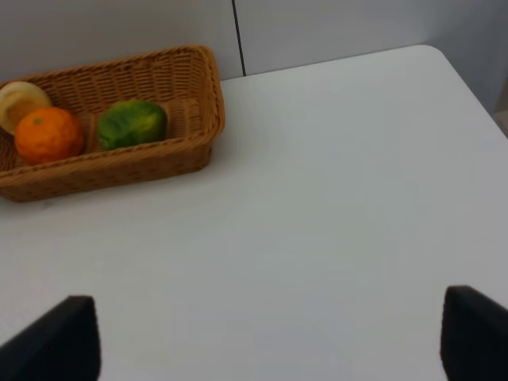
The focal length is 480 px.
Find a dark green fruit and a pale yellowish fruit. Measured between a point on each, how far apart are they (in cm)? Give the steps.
Dark green fruit: pixel (132, 122), depth ≈ 52.8 cm
Pale yellowish fruit: pixel (21, 101), depth ≈ 57.1 cm
Difference in the image plane ≈ 14.3 cm
Depth difference = 57.1 - 52.8 = 4.3 cm
Distance = √(difference in the image plane² + depth difference²) = √(14.3² + 4.3²) = 14.9 cm
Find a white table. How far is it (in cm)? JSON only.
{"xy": [317, 205], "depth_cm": 49.9}
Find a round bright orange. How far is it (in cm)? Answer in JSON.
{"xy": [48, 136], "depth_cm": 53.5}
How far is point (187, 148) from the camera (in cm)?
49.4
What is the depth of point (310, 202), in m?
0.50
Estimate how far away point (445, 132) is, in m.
0.56
